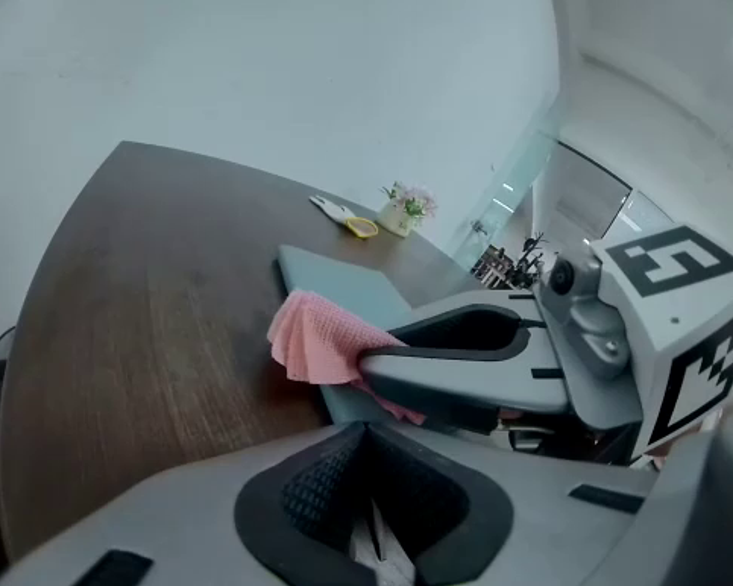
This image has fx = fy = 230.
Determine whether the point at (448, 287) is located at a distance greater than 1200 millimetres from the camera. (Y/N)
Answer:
N
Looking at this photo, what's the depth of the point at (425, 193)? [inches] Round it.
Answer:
Around 28 inches.
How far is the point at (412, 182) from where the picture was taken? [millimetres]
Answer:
Around 1064 millimetres.
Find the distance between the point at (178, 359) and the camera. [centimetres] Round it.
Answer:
The camera is 11 centimetres from the point at (178, 359).
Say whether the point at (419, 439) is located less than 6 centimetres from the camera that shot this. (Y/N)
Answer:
N
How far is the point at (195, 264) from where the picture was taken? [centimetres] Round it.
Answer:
I'd estimate 18 centimetres.
